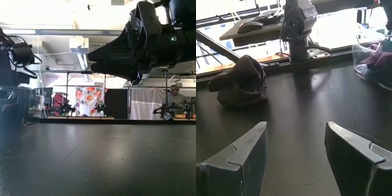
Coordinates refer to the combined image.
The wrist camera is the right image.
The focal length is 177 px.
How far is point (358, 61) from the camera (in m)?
0.411
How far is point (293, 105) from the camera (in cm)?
35.3
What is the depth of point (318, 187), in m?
0.201
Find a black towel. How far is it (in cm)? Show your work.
Location: (240, 81)
Opposite edges: (220, 103), (263, 71)
Size in pixels = √((263 - 220)² + (103 - 71)²) = 54 px
Real size ≈ 11.7 cm
Distance = focal length · real size / size in pixels = 177 · 11.7 / 54 = 38.4 cm
